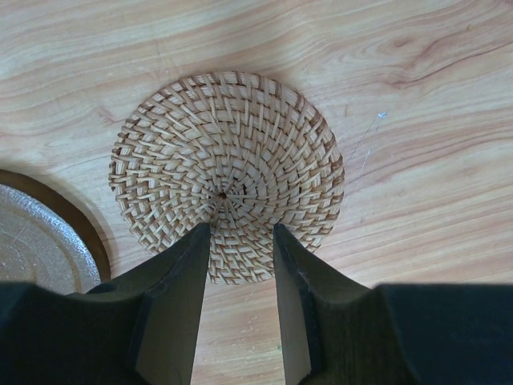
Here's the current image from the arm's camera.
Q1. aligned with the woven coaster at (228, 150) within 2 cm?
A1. nope

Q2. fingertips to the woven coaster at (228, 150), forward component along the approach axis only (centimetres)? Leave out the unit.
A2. 1.9

